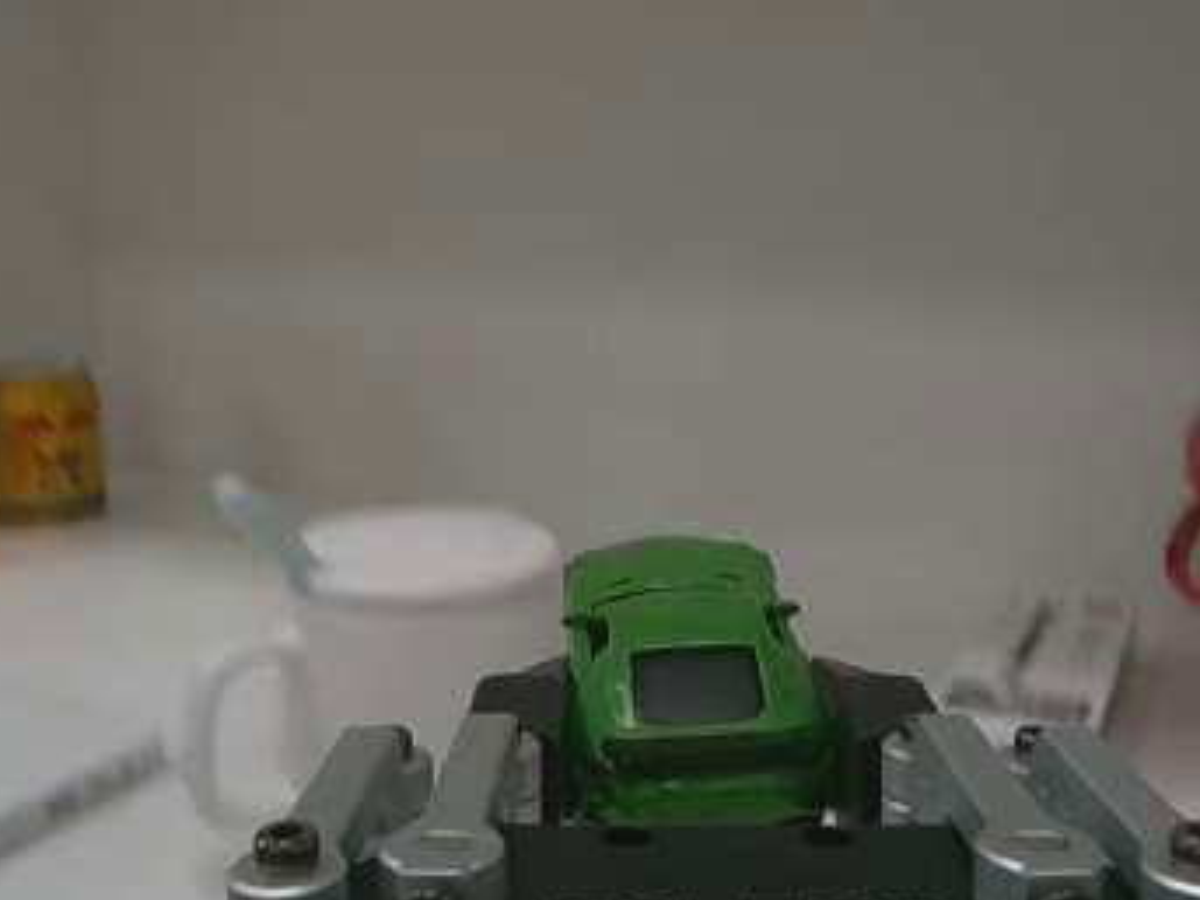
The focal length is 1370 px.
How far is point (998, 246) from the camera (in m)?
0.617
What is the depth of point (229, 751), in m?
0.497
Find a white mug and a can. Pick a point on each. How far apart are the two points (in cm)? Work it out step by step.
White mug: at (421, 600), depth ≈ 37.9 cm
Can: at (40, 407), depth ≈ 75.8 cm
Difference in the image plane ≈ 27.5 cm
Depth difference = 75.8 − 37.9 = 37.9 cm
Total distance = √(difference in the image plane² + depth difference²) = √(27.5² + 37.9²) = 46.8 cm
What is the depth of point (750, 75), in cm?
66.2
